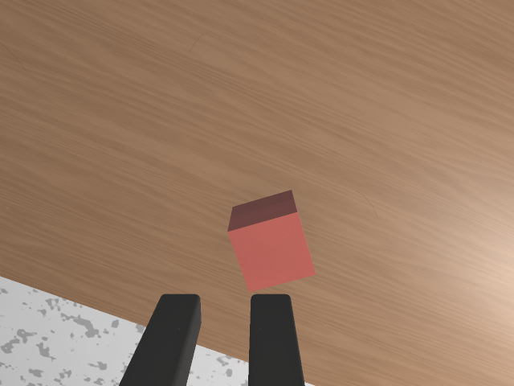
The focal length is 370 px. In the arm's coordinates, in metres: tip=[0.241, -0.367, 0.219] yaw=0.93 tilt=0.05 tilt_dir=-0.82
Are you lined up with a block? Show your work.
Block: pixel (270, 241)
Going straight down, the gripper lands at: (243, 188)
Offset right in the picture ≈ 0.017 m
Offset up in the picture ≈ -0.020 m
Picture right, in the arm's axes = (cos(yaw), sin(yaw)) = (cos(0.93), sin(0.93)) = (0.598, 0.802)
Picture up, in the arm's axes = (-sin(yaw), cos(yaw)) = (-0.802, 0.598)
Move = offset right * picture right + offset up * picture up = 0.017 * (0.598, 0.802) + (-0.020) * (-0.802, 0.598) = (0.026, 0.002) m
New position = tip + move = (0.241, -0.367) + (0.026, 0.002) = (0.267, -0.365) m
Length of the move = sqrt(0.026^2 + 0.002^2) = 0.026 m
Lined up (within 0.02 m)? 0.026 >= 0.02, so no
